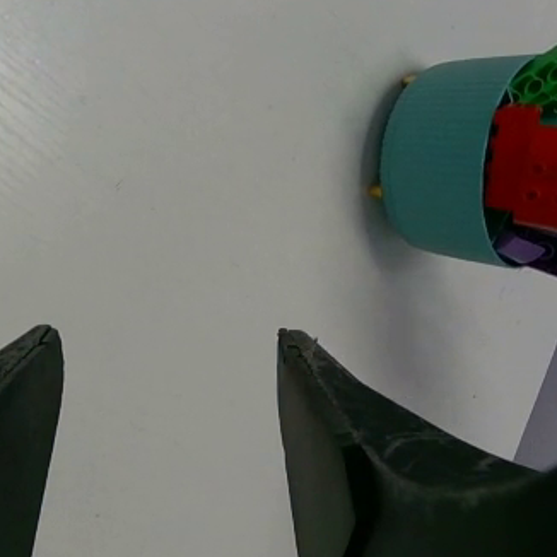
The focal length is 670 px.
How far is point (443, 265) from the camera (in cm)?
59.6
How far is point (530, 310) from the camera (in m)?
0.736
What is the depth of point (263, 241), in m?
0.442
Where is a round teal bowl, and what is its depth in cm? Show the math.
Position in the image: (441, 115)
Endpoints: (443, 253), (462, 59)
Apparent size = sqrt((462 - 443)^2 + (253 - 59)^2) = 195 px
Real size: about 13.7 cm
Distance = focal length * real size / apparent size = 670 * 13.7 / 195 = 47.1 cm
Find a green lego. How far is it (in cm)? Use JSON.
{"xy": [552, 74], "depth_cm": 44.8}
